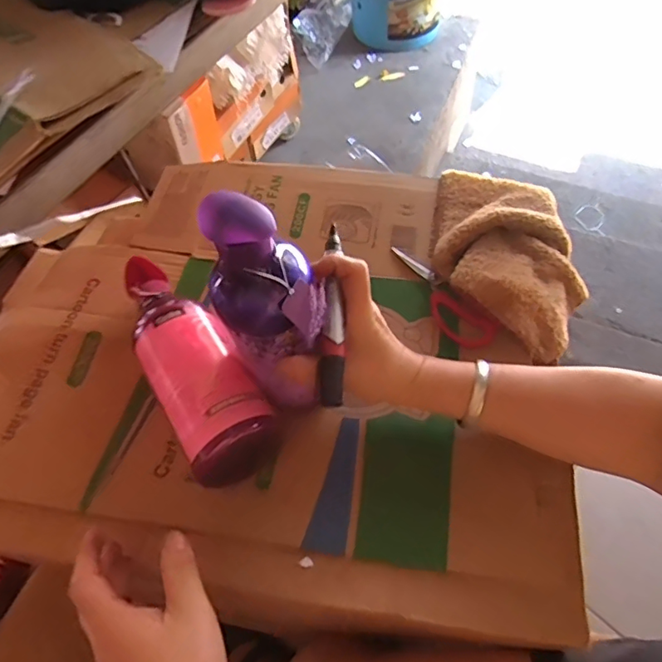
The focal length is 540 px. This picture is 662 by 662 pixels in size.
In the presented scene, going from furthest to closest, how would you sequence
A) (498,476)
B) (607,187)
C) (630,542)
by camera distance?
(607,187) > (630,542) > (498,476)

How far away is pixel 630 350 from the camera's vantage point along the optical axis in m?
1.066

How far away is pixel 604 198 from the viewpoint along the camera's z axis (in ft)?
4.734

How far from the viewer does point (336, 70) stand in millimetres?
1460

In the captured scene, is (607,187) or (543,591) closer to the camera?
(543,591)

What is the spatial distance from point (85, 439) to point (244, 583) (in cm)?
19.4

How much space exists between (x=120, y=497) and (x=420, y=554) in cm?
28.1

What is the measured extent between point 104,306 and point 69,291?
51 mm

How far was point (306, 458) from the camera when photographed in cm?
47.8

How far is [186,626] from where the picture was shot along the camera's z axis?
0.345 m

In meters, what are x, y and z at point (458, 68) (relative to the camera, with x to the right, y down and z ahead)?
(0.356, -0.734, 1.445)

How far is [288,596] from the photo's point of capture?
1.370 ft

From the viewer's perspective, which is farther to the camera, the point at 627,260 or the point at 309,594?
the point at 627,260

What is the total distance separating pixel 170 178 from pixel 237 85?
373 millimetres

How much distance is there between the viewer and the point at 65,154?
314 mm

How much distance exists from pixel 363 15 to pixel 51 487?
1.433 metres

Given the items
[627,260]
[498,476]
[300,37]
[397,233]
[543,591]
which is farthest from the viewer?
[300,37]

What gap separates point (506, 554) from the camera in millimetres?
421

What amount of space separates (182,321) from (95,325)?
129 mm

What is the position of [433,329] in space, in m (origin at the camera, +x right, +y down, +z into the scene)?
(0.100, -0.002, 0.522)

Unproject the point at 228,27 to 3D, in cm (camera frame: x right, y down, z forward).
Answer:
(-7.1, -20.9, 36.2)

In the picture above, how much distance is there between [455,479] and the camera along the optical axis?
450 millimetres

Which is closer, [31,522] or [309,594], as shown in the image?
[309,594]
